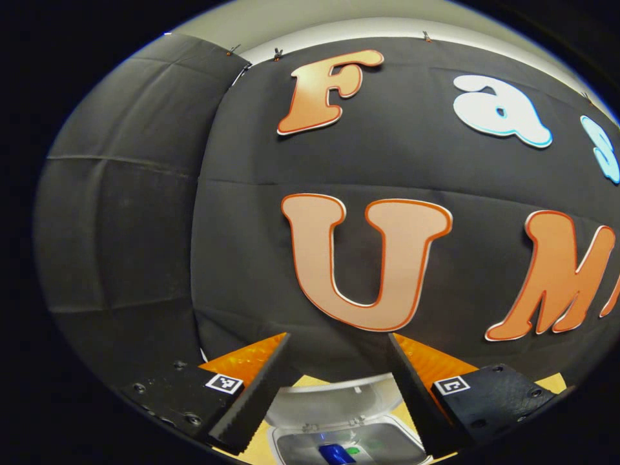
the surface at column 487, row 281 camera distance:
0.270 m
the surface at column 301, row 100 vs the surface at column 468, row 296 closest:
the surface at column 468, row 296
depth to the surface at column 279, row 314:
0.514 m
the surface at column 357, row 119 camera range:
0.412 m
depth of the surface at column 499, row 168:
0.255 m
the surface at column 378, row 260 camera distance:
0.380 m
